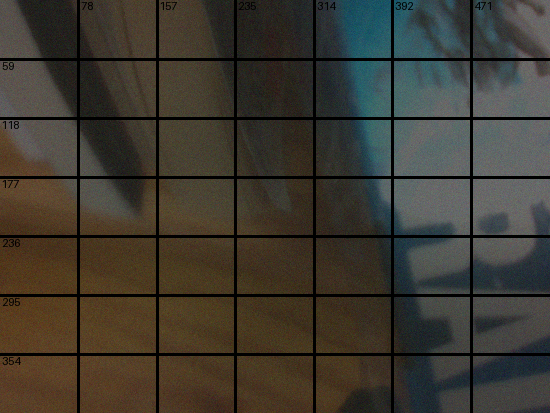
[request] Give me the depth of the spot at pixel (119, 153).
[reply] Maybe 190 mm.
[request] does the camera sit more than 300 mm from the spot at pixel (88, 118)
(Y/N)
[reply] N
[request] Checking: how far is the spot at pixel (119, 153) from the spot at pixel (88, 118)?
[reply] Straight line: 22 mm.
